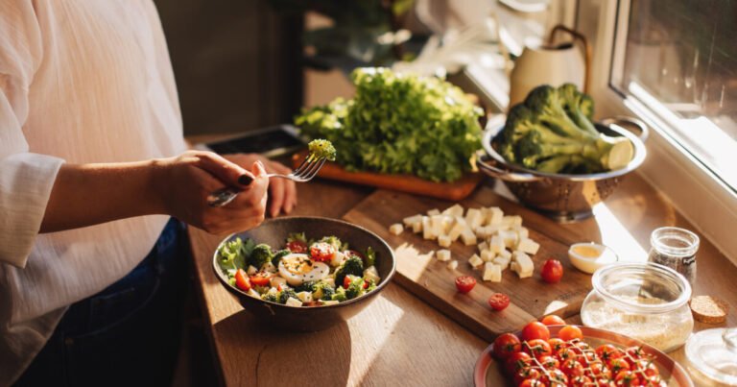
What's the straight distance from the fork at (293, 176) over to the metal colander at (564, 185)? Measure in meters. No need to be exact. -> 0.4
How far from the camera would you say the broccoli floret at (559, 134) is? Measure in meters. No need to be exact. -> 1.6
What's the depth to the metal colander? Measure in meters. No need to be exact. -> 1.6
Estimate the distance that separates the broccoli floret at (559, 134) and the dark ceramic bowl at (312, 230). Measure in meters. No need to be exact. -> 0.4
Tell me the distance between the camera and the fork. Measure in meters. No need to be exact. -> 1.4
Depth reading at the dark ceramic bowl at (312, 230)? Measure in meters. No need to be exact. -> 1.5
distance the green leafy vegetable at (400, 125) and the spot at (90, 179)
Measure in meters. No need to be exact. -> 0.6
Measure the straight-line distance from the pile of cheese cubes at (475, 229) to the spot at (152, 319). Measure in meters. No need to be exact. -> 0.5
